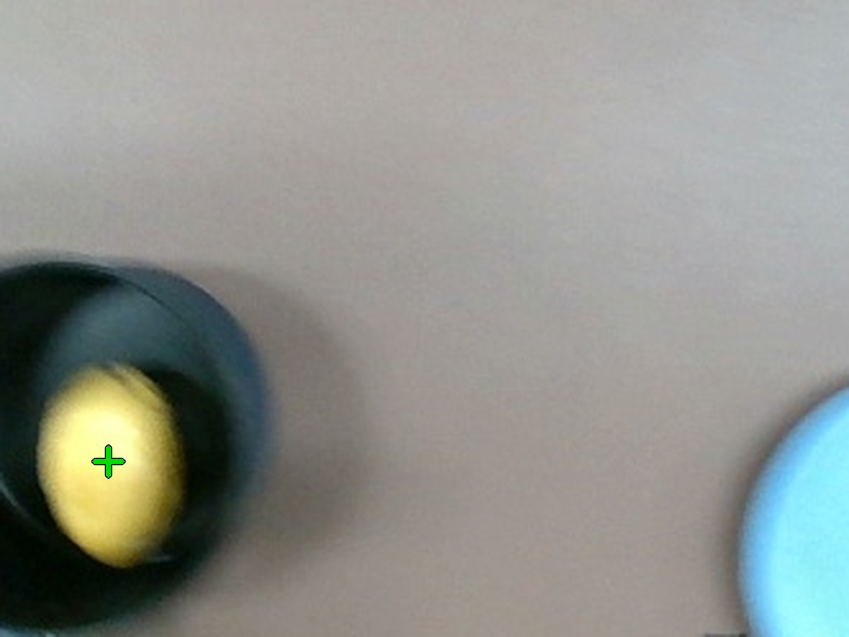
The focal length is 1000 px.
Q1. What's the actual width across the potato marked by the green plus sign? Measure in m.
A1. About 0.066m across.

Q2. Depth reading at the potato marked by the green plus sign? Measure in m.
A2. The depth is 0.462m.

